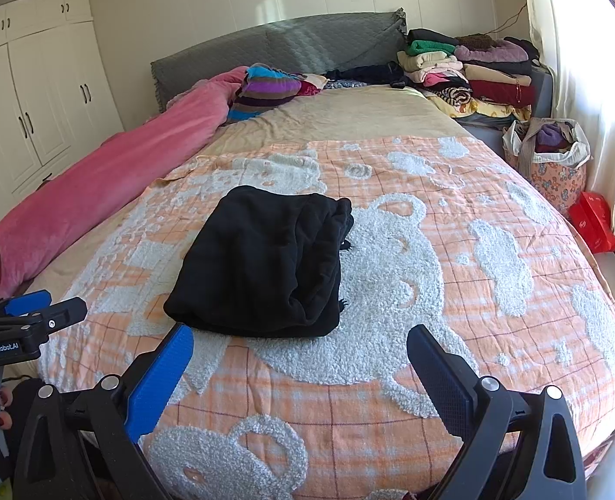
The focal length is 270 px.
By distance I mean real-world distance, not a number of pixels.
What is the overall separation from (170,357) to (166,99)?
8.299ft

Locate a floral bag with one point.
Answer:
(550,163)

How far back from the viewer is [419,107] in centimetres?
96.3

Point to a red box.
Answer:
(597,224)

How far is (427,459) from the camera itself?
156mm

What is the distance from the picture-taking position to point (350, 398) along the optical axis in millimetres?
214

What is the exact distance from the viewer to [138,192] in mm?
692

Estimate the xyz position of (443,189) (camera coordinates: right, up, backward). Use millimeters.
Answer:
(255, 113, -445)

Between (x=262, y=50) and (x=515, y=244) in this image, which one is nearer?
(x=515, y=244)

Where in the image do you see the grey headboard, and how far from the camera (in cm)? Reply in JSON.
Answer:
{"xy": [285, 50], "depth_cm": 162.3}

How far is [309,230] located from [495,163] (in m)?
0.545

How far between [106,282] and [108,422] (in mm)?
472

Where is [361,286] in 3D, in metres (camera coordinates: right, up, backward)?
(0.064, -0.043, -0.308)

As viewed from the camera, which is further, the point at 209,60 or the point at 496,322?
the point at 209,60

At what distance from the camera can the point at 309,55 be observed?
1.622 meters

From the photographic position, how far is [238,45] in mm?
1618

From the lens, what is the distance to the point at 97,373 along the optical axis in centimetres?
25.1

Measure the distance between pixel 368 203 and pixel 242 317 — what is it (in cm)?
29.4

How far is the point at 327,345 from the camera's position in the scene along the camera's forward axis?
0.256 metres

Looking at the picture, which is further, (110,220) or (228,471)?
(110,220)
